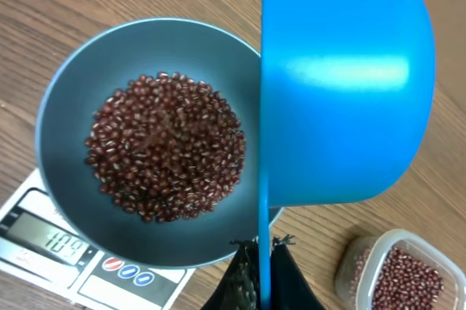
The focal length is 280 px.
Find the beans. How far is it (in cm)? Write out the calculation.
Pixel: (165, 147)
Edge pixels: (108, 98), (224, 198)
Size in pixels = sqrt((224 - 108)**2 + (198 - 98)**2) = 153 px
Actual size ~ 11.9 cm
Distance from the camera = focal length * actual size / size in pixels = 280 * 11.9 / 153 = 21.8 cm
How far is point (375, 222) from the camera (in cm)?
37.5
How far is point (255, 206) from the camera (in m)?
0.230
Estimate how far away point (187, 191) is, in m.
0.229
